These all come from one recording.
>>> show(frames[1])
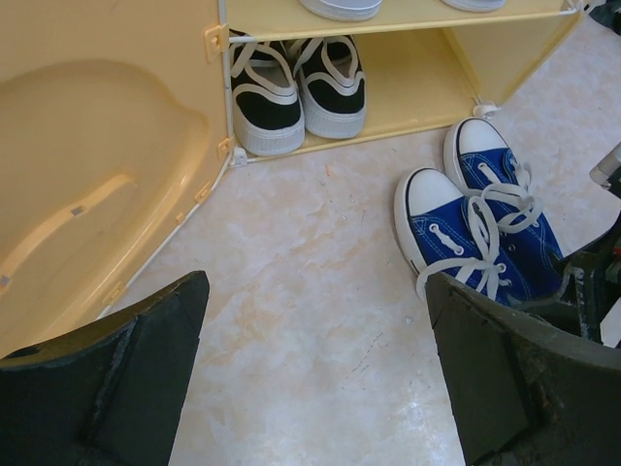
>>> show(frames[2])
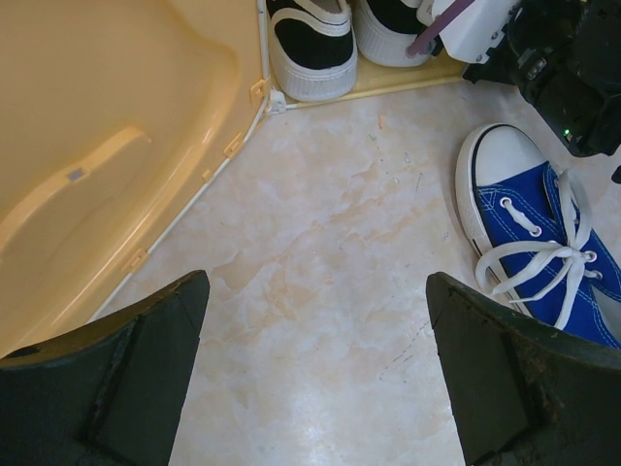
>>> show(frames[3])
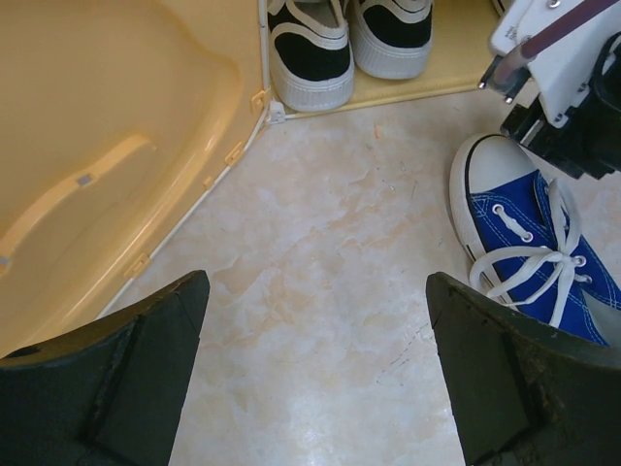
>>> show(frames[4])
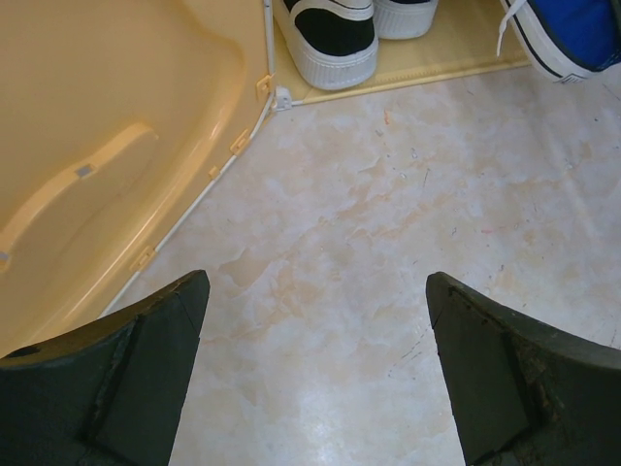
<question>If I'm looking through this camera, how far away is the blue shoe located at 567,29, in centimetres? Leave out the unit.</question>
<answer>27.8</answer>
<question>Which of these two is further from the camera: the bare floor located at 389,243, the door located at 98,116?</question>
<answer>bare floor</answer>
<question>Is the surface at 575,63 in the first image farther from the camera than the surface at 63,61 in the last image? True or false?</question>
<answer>True.</answer>
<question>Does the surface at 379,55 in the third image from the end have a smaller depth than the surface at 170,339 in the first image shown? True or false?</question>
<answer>False.</answer>
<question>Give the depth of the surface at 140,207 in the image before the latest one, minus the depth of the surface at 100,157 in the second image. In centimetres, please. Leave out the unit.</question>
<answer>6.0</answer>
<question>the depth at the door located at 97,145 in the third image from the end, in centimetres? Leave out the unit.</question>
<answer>20.0</answer>
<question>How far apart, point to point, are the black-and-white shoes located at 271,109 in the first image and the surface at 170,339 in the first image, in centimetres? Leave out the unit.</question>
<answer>30.2</answer>
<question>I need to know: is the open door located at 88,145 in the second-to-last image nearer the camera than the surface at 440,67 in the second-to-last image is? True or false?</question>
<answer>True.</answer>
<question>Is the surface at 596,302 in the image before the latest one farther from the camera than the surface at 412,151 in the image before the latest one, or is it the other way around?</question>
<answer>surface at 412,151 in the image before the latest one</answer>
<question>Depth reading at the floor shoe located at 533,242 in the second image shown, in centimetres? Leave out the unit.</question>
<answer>30.1</answer>
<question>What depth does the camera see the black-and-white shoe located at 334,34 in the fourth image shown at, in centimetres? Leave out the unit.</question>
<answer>30.3</answer>
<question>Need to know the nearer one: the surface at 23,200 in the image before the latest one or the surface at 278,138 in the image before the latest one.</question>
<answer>surface at 23,200 in the image before the latest one</answer>
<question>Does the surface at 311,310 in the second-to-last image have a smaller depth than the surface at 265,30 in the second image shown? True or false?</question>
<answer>False.</answer>
